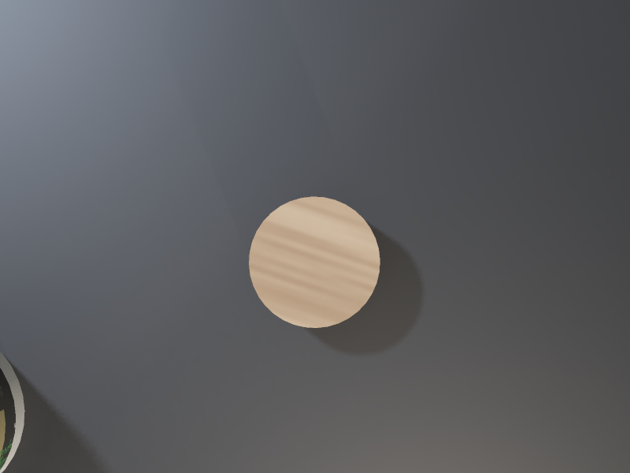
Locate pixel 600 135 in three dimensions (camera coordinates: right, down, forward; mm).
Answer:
(94, -33, 495)

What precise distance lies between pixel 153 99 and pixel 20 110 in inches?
1.72

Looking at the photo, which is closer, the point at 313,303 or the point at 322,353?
the point at 313,303

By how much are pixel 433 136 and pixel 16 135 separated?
137 millimetres

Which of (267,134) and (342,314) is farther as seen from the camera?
(267,134)

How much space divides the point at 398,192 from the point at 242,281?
0.194ft

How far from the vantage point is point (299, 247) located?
455 millimetres

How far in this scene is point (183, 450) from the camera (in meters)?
0.496

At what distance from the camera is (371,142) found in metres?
0.495

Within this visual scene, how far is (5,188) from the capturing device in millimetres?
495

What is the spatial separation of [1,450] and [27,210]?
0.081 metres

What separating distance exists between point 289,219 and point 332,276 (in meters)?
0.022

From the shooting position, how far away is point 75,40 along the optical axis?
0.495 m

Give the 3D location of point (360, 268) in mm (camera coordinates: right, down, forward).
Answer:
(14, 10, 455)

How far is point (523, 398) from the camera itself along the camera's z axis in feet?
1.627

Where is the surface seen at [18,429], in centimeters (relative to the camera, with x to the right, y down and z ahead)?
(-9.6, 6.2, 48.7)

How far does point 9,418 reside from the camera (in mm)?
472

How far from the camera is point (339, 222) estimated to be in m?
0.455

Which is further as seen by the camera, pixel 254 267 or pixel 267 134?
pixel 267 134

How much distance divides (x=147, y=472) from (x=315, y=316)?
0.087 metres

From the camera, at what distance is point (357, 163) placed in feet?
1.624
